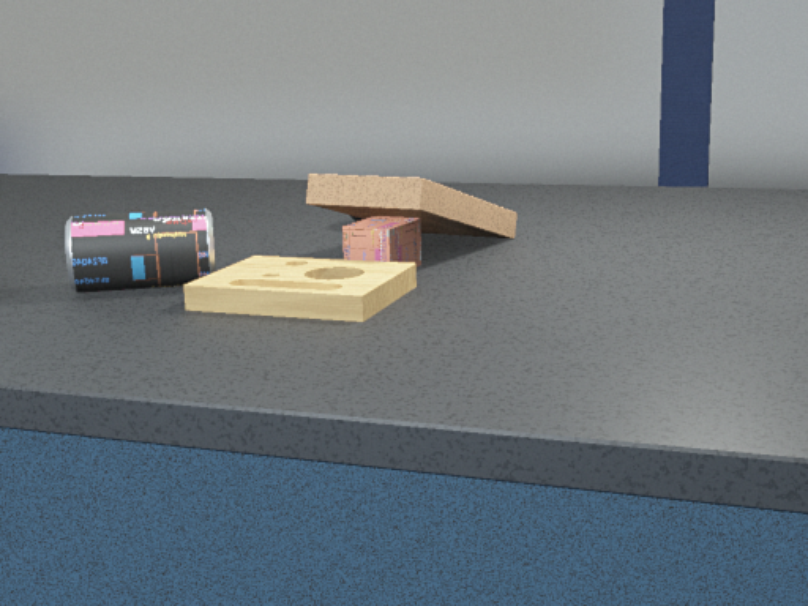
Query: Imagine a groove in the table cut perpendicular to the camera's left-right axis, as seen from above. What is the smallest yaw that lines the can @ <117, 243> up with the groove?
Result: about 80°
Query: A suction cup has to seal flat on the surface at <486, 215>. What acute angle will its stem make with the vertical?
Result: about 90°
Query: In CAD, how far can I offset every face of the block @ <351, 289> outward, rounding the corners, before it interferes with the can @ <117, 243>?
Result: about 11 mm
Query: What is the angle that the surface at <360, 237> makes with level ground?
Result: about 90°
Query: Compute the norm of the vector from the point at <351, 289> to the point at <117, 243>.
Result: about 217 mm
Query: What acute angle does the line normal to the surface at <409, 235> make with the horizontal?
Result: about 0°
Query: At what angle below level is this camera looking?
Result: about 14°
